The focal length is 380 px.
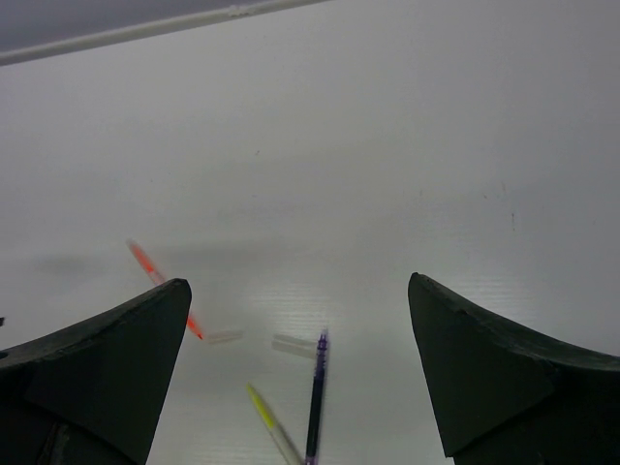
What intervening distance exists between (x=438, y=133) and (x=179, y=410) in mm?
371

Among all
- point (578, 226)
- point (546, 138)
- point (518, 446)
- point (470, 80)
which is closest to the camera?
point (518, 446)

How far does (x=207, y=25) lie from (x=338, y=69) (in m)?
0.196

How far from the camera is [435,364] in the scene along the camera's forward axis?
0.118 m

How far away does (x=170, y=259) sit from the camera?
1.349 ft

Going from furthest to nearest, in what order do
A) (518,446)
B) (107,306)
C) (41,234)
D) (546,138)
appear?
(41,234)
(107,306)
(546,138)
(518,446)

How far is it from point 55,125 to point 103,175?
122mm

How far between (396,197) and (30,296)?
1.410ft

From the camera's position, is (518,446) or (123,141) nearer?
(518,446)

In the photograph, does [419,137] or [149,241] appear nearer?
[419,137]

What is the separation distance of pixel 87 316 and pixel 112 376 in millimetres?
384

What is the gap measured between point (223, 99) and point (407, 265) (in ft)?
0.947

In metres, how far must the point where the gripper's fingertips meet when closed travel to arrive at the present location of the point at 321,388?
0.224

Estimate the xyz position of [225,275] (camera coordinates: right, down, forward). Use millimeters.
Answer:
(-89, 41, 392)

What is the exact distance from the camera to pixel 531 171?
34.9 centimetres

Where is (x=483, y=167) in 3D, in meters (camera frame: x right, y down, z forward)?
(0.163, -0.065, 0.360)

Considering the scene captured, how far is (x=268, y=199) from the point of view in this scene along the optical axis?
404 mm

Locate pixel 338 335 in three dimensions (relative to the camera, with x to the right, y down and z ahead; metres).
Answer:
(0.024, 0.092, 0.350)

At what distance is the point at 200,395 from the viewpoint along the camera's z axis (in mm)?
365

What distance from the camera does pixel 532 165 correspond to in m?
0.350

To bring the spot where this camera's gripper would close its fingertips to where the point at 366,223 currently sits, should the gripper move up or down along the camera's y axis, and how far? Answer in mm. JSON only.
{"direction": "up", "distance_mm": 31}

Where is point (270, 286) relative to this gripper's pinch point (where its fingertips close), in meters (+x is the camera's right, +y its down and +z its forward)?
(-0.035, 0.031, 0.229)

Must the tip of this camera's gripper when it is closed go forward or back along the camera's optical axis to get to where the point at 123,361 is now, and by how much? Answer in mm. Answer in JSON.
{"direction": "back", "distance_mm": 52}

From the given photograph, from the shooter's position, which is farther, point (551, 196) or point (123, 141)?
point (123, 141)

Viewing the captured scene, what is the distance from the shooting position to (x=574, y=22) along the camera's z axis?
378 millimetres

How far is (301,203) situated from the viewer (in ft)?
1.291

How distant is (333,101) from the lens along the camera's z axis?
1.368ft
